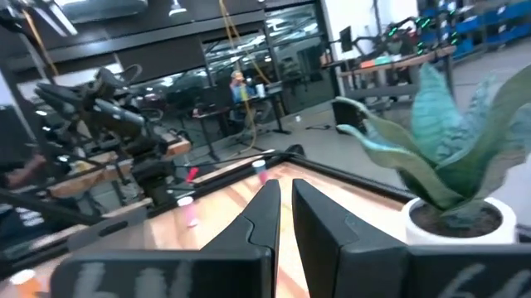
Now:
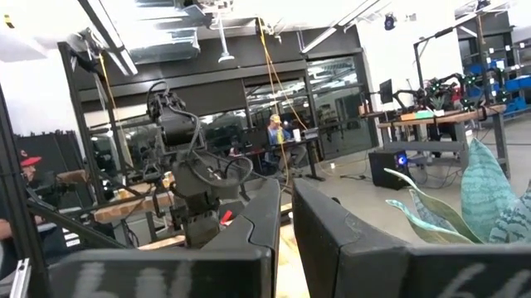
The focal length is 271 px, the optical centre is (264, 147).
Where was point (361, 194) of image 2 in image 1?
[326, 143]
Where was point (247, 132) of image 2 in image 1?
[209, 91]
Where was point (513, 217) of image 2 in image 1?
[456, 133]
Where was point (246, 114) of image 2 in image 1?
[206, 73]
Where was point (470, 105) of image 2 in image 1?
[424, 48]
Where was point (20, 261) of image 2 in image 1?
out of view
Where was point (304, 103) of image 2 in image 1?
[265, 57]
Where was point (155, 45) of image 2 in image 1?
[94, 0]
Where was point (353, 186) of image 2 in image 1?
[318, 136]
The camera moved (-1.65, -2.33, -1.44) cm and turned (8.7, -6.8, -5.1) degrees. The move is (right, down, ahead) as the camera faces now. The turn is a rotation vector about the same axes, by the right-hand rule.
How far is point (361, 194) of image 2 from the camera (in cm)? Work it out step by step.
Match in image 1: (326, 143)
Lens distortion: small
Corrected for the turn = (326, 143) rotated by (-8.7, 6.8, 5.1) degrees = (360, 192)
Shift in y = 192 − 194 = -2 px, too small to triangulate
Estimated depth ≈ 359.9 cm
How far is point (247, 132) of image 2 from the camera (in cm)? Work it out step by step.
Match in image 1: (209, 91)
Lens distortion: small
Corrected for the turn = (209, 91) rotated by (-8.7, 6.8, 5.1) degrees = (246, 130)
Shift in y = 130 − 132 = -2 px, too small to triangulate
Estimated depth ≈ 484.4 cm
